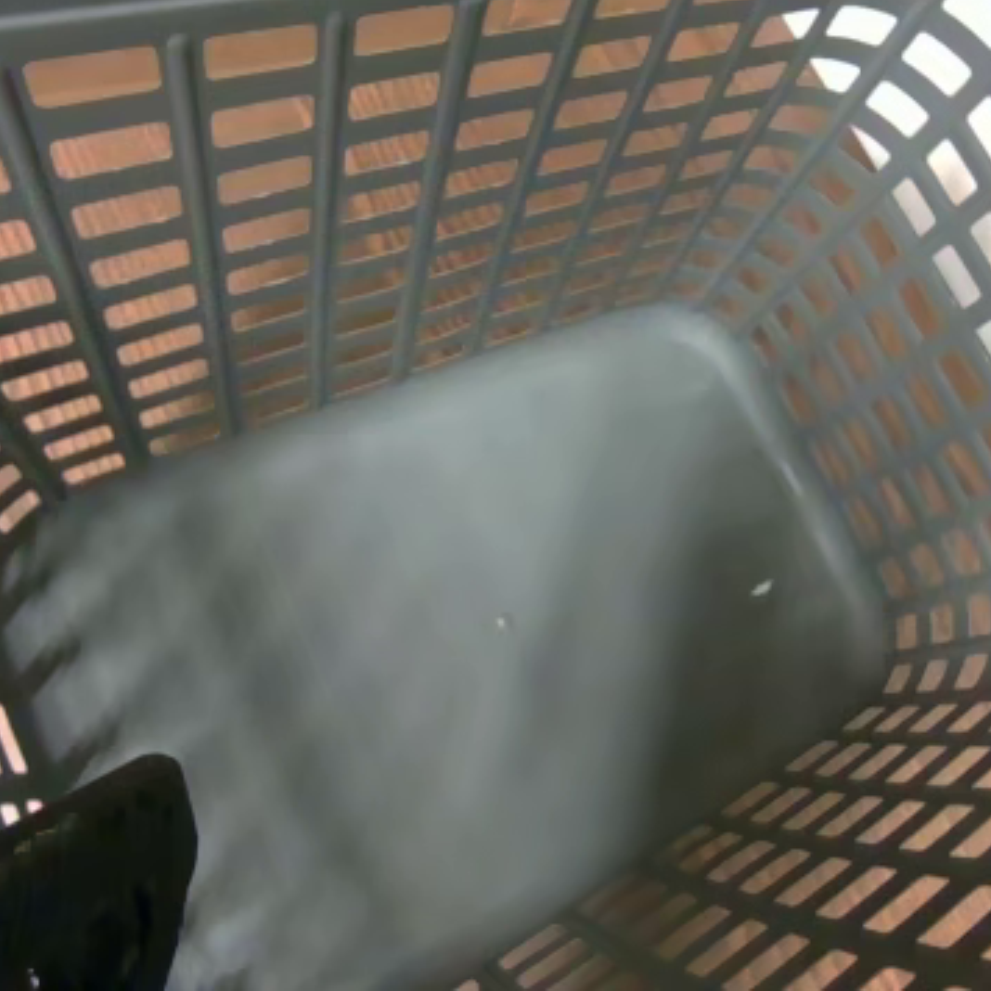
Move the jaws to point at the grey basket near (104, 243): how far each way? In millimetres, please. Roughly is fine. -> Approximately 144 millimeters left and 24 millimeters up.
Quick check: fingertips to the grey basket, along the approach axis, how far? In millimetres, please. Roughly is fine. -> Estimated 185 millimeters.
